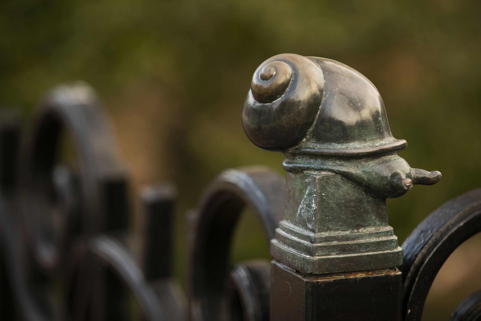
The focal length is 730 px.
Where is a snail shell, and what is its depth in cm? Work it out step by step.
Location: (283, 101)
Edges: (261, 147), (303, 56)
Apparent size = √((303 - 261)² + (147 - 56)²) = 100 px
True size ≈ 5.7 cm
Depth = focal length · true size / apparent size = 730 · 5.7 / 100 = 41.6 cm
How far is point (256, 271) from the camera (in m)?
0.524
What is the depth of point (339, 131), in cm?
41.2
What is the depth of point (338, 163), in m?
0.413
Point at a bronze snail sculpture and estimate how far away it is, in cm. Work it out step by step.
Location: (327, 160)
Edges: (296, 56), (362, 267)
Apparent size = √((362 - 296)² + (267 - 56)²) = 221 px
True size ≈ 12.6 cm
Depth = focal length · true size / apparent size = 730 · 12.6 / 221 = 41.6 cm
